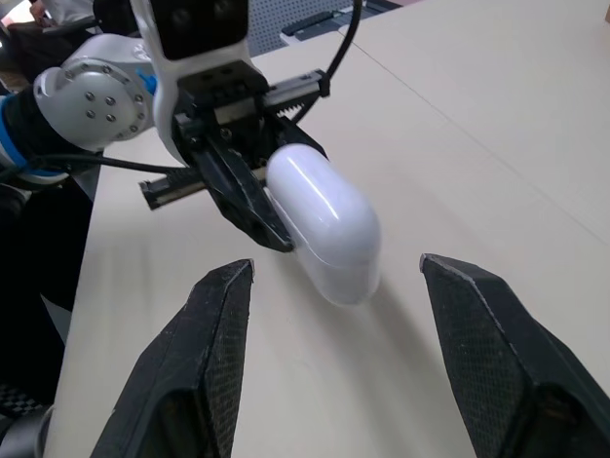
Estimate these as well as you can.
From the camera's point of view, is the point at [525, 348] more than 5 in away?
no
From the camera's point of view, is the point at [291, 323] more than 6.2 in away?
yes
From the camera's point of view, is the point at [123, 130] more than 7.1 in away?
yes
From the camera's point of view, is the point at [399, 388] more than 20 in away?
no
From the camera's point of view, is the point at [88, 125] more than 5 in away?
yes
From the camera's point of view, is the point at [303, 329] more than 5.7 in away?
yes
